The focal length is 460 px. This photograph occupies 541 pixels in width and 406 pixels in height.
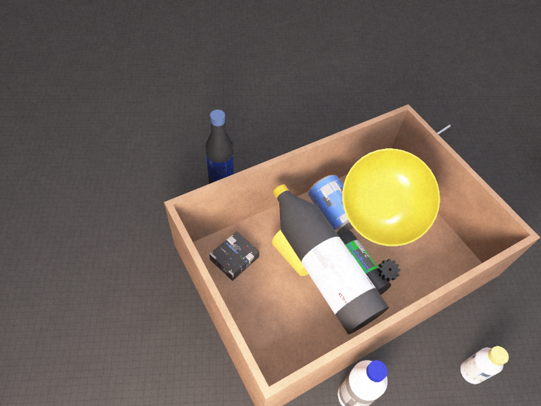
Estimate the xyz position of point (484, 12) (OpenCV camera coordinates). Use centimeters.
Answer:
(74.4, -66.2, 158.4)

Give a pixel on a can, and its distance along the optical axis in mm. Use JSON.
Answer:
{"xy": [331, 202], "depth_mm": 932}

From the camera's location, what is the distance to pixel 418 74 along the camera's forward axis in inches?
54.34

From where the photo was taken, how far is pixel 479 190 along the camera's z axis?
0.946m

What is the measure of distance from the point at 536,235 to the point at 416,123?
0.342 meters

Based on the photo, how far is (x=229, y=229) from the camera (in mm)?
1036

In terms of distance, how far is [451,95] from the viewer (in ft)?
4.381

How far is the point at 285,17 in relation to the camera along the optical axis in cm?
150.3

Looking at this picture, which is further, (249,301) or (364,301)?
(249,301)

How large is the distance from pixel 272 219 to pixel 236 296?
0.676ft

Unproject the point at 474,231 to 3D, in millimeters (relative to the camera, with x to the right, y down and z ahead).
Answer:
(450, 62, 1005)

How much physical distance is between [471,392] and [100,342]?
0.717 m

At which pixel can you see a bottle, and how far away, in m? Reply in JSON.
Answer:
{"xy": [219, 149], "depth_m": 0.970}

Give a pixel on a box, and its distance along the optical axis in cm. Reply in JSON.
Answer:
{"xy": [234, 255], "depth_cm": 96.7}

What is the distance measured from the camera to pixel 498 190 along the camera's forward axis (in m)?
1.145

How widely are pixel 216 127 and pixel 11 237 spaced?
0.516m

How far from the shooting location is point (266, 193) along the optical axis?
3.316ft

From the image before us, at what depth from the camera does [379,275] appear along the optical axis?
3.015 feet

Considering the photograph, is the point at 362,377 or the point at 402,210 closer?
the point at 362,377

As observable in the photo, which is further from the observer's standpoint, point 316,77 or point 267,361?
point 316,77

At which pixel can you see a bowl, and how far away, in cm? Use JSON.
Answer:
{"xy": [391, 197], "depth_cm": 93.4}
